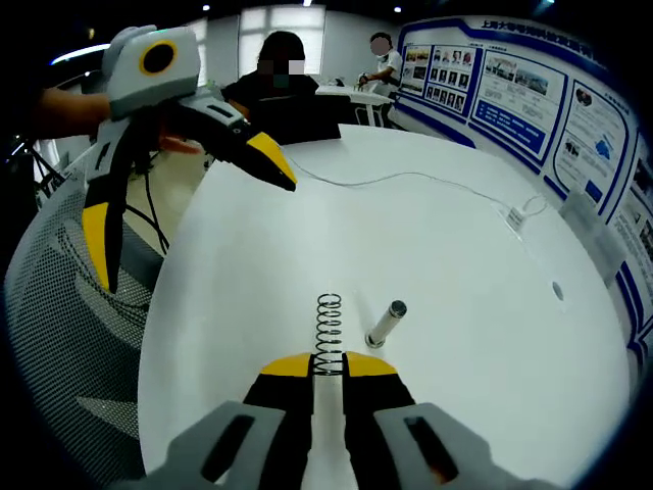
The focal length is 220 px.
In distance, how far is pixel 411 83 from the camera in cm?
278.4

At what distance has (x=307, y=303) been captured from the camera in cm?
18.8

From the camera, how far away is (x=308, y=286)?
0.20 meters

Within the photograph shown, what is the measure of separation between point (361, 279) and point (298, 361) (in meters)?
0.13

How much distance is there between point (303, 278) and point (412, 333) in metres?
0.12

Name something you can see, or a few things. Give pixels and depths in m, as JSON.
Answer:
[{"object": "spring", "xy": [329, 331], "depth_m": 0.170}]

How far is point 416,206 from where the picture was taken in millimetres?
311

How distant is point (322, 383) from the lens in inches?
5.58

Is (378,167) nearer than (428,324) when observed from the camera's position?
No

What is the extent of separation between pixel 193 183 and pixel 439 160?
7.125 ft

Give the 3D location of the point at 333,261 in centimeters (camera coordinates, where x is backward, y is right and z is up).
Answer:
(-22.4, 0.3, -0.9)

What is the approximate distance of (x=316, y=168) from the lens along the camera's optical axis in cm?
36.7

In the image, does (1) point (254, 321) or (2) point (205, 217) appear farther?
(2) point (205, 217)

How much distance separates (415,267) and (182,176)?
2582 millimetres

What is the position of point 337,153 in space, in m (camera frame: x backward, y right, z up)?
(-0.426, 0.015, 0.212)

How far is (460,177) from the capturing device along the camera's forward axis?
1.420ft

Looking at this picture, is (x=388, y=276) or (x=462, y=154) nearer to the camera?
(x=388, y=276)

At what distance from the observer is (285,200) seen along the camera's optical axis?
0.29m
